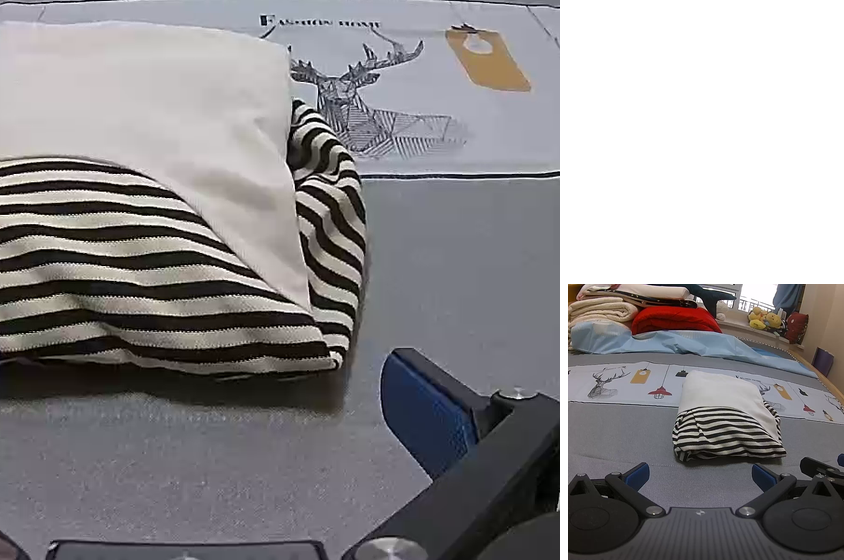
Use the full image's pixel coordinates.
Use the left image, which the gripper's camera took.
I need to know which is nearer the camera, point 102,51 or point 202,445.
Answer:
point 202,445
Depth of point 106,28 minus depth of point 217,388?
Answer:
approx. 10.4 centimeters
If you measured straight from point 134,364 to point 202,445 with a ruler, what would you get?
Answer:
approx. 5.2 centimeters
